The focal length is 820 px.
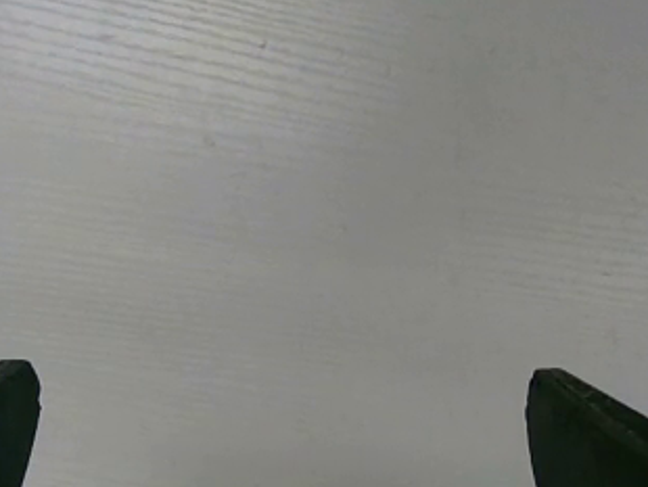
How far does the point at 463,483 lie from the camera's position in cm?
30.7

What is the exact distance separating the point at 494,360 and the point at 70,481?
0.539 feet

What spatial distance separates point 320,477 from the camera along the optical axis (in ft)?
0.990

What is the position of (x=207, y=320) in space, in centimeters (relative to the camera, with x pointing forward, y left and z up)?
(29.9, 4.3, -2.9)

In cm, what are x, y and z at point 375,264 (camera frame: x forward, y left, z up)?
(30.5, -1.9, -0.8)

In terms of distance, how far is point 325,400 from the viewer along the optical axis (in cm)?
30.3

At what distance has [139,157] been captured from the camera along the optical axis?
298mm

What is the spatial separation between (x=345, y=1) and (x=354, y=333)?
0.123 m

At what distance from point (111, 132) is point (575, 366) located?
195 millimetres

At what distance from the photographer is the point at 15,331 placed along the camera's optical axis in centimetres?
29.3

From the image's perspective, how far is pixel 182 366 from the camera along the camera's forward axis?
0.978ft

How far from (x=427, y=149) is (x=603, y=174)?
2.70 inches

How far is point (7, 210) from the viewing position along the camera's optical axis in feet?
0.963

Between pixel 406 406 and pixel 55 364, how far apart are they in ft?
0.428

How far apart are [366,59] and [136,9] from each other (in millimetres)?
86

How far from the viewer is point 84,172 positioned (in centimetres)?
29.6

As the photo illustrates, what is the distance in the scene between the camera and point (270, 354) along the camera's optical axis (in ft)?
0.988

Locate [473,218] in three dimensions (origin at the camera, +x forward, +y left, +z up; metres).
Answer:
(0.309, -0.056, 0.009)
